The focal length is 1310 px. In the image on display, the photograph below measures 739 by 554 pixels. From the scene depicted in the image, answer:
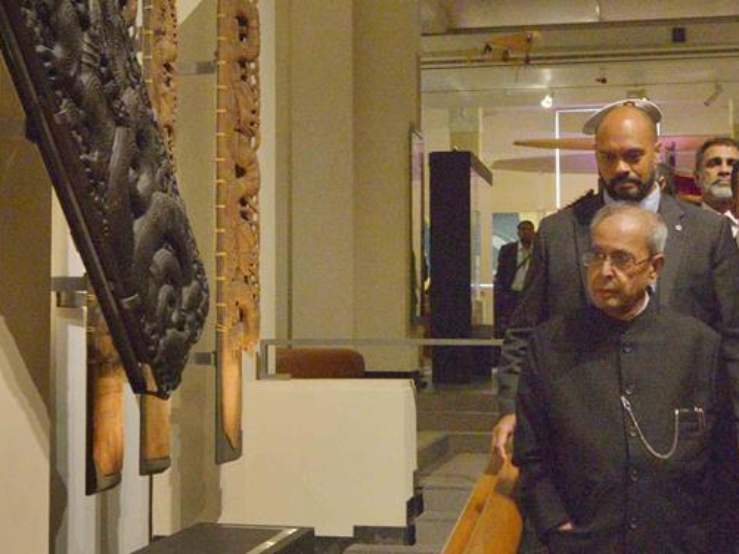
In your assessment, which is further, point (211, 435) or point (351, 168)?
point (351, 168)

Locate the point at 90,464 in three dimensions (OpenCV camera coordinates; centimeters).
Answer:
(-105, 70, 482)

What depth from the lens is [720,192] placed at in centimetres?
420

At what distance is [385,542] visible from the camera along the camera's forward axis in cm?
629

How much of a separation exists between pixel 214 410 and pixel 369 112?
5.00 m

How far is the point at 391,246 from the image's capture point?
10.1 metres

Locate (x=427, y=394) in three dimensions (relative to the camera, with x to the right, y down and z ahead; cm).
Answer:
(46, 97, 1088)

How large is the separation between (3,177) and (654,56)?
13.6 meters

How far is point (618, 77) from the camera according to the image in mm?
16871

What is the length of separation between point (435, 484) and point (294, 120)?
3745 millimetres

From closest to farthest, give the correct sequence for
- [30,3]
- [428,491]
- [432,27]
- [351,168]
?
[30,3], [428,491], [351,168], [432,27]

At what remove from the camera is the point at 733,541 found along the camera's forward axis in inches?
106

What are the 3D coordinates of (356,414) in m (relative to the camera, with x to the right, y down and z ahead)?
(-0.07, 0.66, 6.31)

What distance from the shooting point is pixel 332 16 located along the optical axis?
10004mm

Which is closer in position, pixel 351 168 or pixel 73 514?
pixel 73 514

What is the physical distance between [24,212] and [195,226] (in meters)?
2.29

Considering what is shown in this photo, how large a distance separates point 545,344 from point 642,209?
0.34 meters

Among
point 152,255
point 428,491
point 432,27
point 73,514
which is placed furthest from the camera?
point 432,27

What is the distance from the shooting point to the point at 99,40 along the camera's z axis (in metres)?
3.05

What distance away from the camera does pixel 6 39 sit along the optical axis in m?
2.77

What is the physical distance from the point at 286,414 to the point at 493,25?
11042mm

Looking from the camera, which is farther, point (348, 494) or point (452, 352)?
point (452, 352)

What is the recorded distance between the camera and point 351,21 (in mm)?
10082
